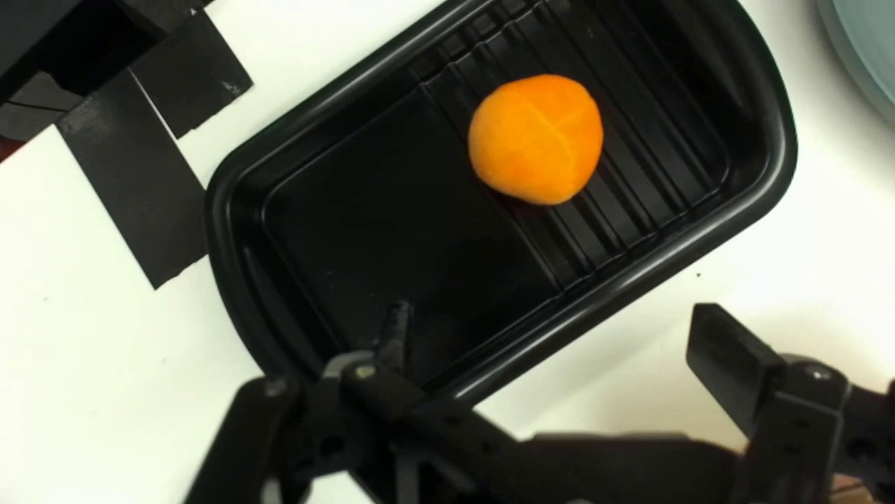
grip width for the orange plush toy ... 5.6 centimeters
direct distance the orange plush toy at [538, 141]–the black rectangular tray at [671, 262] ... 7.8 centimeters
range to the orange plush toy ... 20.2 centimeters
